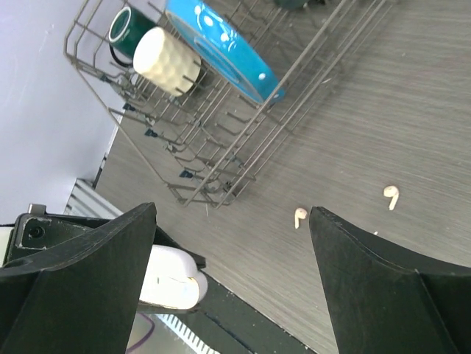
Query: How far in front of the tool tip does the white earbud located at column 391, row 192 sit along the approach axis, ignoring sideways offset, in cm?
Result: 14.5 cm
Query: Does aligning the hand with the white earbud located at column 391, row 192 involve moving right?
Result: Yes
